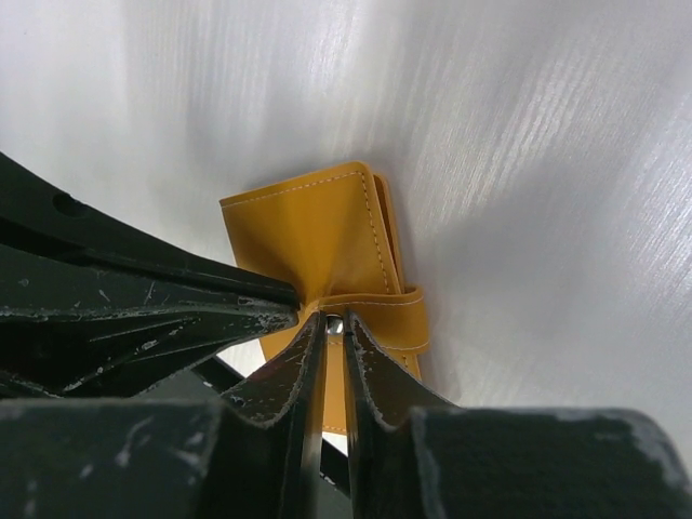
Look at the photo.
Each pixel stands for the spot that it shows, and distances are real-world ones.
The direct distance between point (x=406, y=172) and point (x=190, y=177) works out to 11.2 cm.
The picture puts point (x=406, y=172) at a depth of 13.9 cm.
Of point (x=124, y=237) and point (x=340, y=274), the one with the larger depth is point (x=340, y=274).
